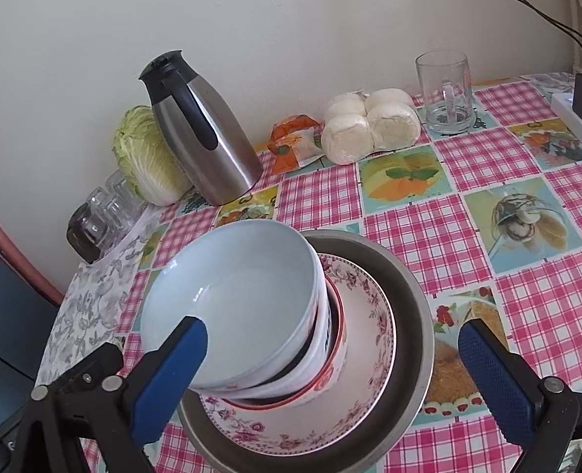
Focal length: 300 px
(1) Does the camera see the surface at <103, 264> from a shorter distance than the pale blue-white ceramic bowl seen at <236, 302>?
Solution: no
(2) What's the straight distance from the pale blue-white ceramic bowl seen at <236, 302> over to the surface at <520, 95>, in millimetres?
Solution: 559 millimeters
(3) Tell me how far into the scene the round grey metal pan seen at <415, 327> sits, measured from the camera. [millimetres]
Solution: 188 millimeters
(4) Compute the depth of the surface at <136, 263> in camera coordinates. [millimetres]
Solution: 531 millimeters
(5) Pick the nearer of the surface at <445, 164> and the floral-rimmed white plate seen at <359, 381>.
Solution: the floral-rimmed white plate seen at <359, 381>
(6) Say the depth of the surface at <492, 197>. [millimetres]
Solution: 290 millimeters
(7) Give me the depth of the surface at <520, 95>. [millimetres]
Solution: 377 millimeters
(8) The surface at <333, 390>: more than 300 millimeters from the lens or not?
Solution: no
